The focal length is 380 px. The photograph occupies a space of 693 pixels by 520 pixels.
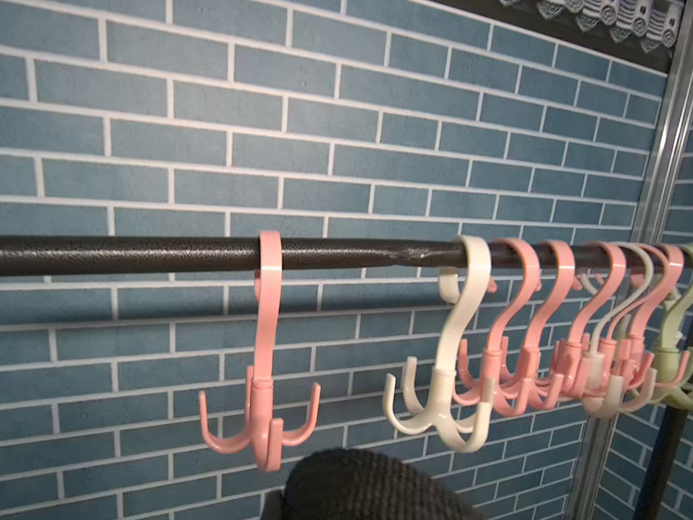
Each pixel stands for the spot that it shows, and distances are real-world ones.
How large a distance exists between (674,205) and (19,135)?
3.181ft

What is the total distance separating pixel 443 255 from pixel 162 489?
1.487ft

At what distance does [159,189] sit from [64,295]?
0.478ft

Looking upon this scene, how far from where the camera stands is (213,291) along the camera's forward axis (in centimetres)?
43.3

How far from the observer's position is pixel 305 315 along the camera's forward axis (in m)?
0.497

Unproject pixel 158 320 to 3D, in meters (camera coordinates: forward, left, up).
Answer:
(0.408, 0.220, -0.066)

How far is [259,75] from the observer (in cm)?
41.5

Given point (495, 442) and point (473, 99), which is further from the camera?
point (495, 442)

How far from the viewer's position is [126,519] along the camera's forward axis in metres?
0.428

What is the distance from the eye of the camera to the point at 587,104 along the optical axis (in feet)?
2.177

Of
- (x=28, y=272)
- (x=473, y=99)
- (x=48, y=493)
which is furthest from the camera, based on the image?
(x=473, y=99)

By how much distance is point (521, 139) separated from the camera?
0.615 meters

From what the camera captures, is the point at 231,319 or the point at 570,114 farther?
the point at 570,114

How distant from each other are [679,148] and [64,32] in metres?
0.916

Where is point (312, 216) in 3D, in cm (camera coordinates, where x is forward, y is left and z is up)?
(47.6, 4.7, 5.0)

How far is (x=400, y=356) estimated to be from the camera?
58.5 centimetres

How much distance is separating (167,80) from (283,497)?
0.402 metres

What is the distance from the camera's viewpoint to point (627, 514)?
787mm

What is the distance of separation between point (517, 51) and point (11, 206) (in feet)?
2.118

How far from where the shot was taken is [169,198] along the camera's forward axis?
1.287ft

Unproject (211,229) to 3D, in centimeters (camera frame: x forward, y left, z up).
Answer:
(42.1, 15.9, 3.2)

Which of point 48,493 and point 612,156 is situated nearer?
point 48,493

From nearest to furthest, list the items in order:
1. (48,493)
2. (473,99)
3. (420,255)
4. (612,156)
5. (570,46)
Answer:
1. (420,255)
2. (48,493)
3. (473,99)
4. (570,46)
5. (612,156)
